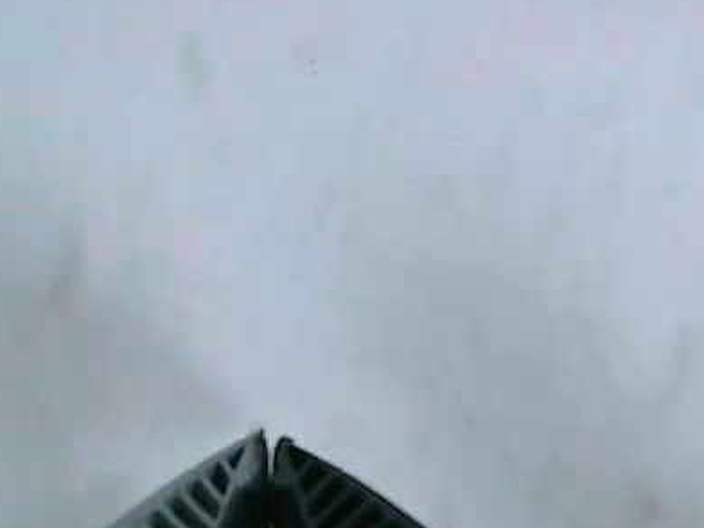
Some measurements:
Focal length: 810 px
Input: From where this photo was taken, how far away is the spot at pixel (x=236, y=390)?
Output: Approximately 148 mm
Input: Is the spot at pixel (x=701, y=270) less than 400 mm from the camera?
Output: Yes
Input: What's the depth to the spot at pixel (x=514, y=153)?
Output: Approximately 161 mm
